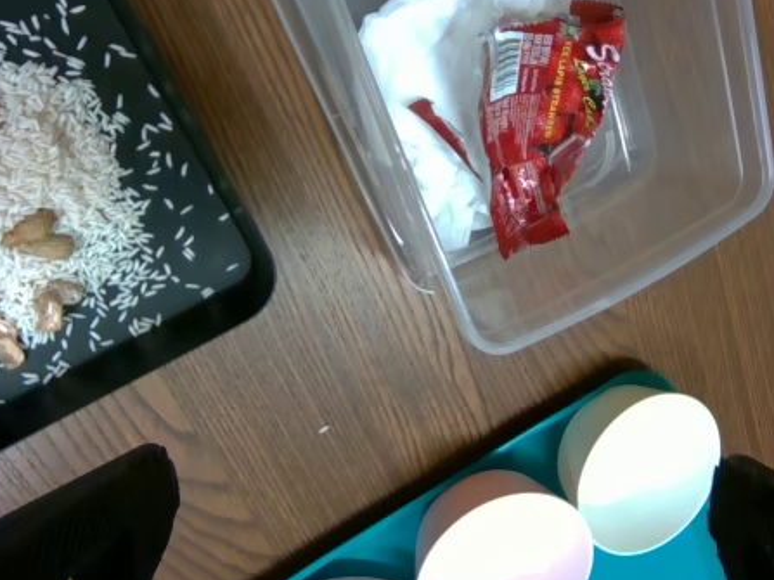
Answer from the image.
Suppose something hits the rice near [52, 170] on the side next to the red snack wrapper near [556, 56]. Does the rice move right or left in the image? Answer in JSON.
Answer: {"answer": "left"}
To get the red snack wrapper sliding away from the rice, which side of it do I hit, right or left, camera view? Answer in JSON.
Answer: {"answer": "left"}
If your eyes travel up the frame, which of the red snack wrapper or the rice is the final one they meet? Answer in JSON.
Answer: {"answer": "the red snack wrapper"}
